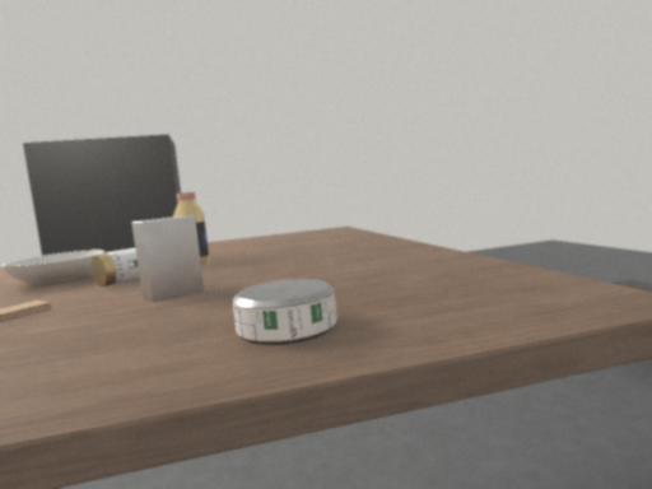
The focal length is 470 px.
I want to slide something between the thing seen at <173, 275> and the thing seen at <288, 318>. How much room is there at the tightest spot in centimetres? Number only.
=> 18.3
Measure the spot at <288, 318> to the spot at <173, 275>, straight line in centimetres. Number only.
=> 26.2
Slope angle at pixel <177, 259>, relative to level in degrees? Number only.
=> 90
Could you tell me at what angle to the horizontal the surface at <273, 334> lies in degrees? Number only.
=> 90
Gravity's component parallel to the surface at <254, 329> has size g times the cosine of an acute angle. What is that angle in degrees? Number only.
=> 0
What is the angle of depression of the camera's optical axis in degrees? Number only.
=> 7
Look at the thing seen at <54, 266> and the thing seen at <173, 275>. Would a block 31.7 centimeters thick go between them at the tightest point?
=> no
